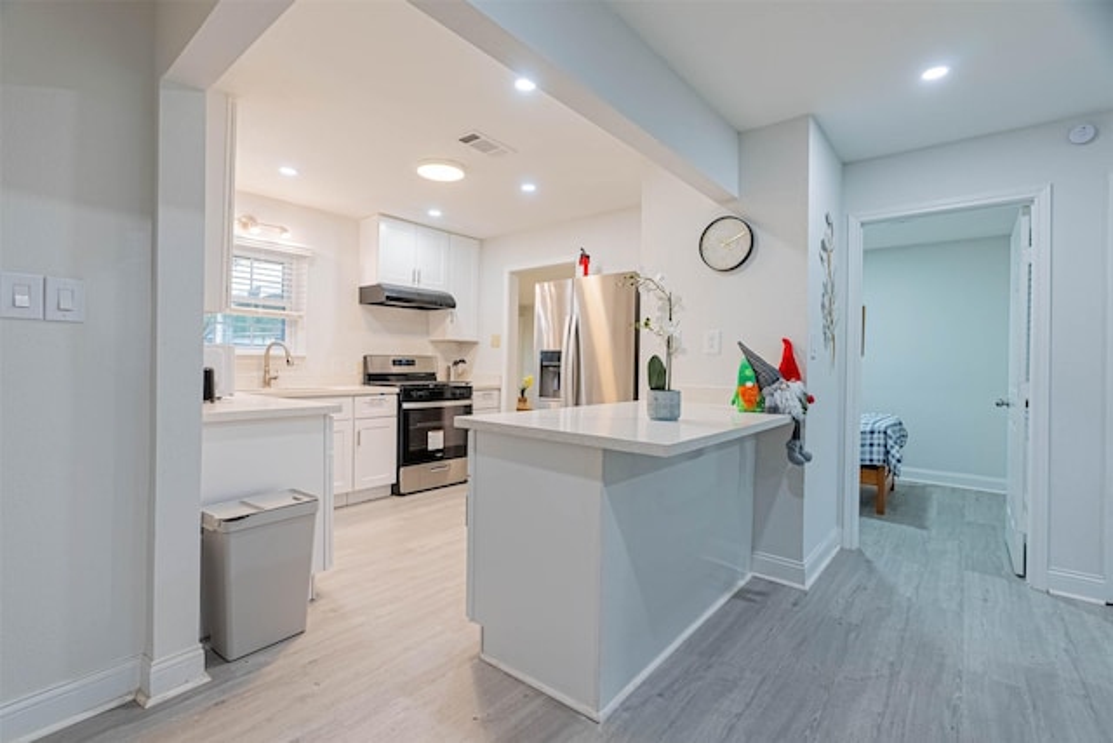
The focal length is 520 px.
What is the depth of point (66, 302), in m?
1.50
